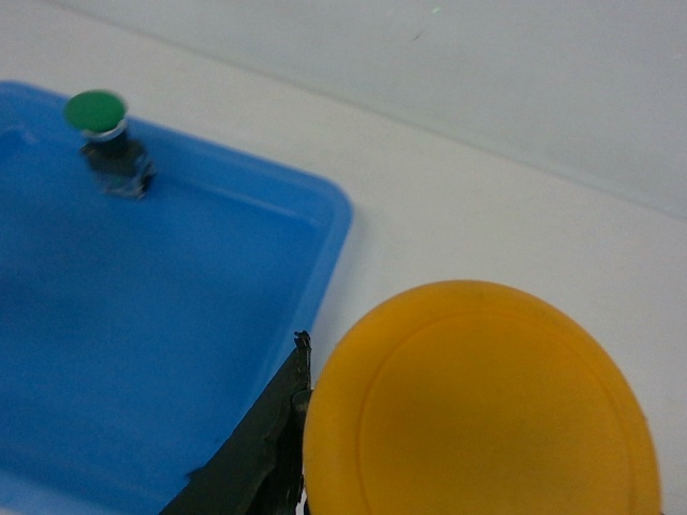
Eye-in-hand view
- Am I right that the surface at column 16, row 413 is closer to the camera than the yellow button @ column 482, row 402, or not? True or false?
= false
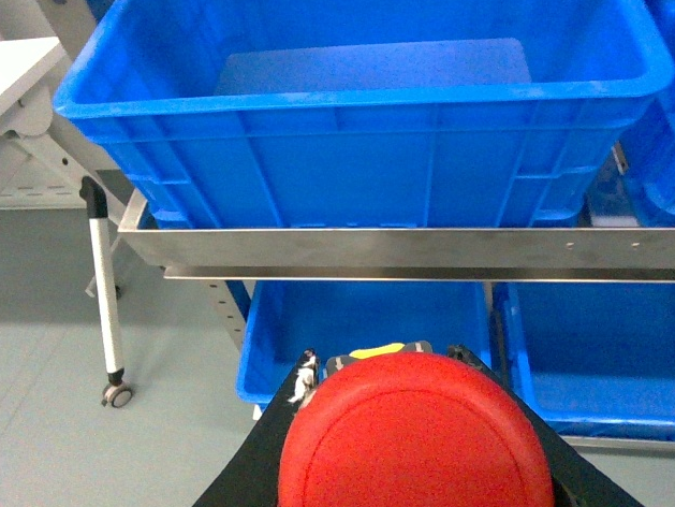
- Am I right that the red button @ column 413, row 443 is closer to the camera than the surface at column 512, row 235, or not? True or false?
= true
